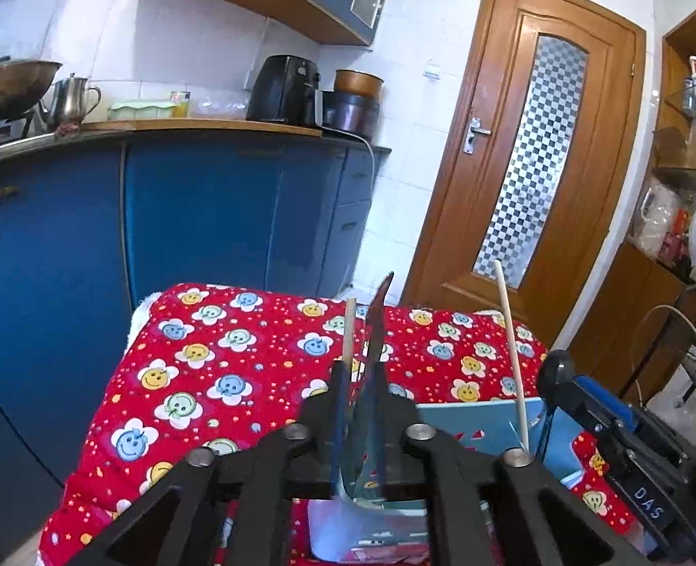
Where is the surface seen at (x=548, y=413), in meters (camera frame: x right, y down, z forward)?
(0.140, 0.091, 0.172)

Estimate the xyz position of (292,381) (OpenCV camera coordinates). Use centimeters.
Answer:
(-5.5, 9.6, 29.1)

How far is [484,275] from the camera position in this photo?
1452 mm

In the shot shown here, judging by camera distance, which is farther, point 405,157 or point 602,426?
point 405,157

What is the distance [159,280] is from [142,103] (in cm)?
59.5

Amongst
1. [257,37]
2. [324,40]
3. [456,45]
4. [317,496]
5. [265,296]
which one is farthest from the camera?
[324,40]

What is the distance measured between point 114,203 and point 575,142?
163.4 cm

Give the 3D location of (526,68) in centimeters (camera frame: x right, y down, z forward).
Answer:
(80.3, -99.3, 100.6)

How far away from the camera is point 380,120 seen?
140.2 cm

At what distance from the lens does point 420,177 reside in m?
1.425

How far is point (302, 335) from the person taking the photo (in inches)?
14.19

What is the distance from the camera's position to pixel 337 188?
3.882ft

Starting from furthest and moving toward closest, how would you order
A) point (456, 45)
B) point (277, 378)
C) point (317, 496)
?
point (456, 45), point (277, 378), point (317, 496)

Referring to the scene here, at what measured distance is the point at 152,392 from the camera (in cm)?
22.6

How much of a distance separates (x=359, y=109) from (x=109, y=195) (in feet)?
3.628

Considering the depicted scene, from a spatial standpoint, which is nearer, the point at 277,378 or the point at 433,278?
the point at 277,378

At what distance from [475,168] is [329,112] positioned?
2.326 ft

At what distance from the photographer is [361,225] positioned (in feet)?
5.168

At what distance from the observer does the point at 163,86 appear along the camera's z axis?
775 millimetres

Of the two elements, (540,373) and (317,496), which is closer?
(317,496)

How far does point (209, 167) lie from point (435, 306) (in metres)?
1.300

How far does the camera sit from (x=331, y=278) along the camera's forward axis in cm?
149.7

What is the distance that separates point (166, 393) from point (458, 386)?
30.4cm
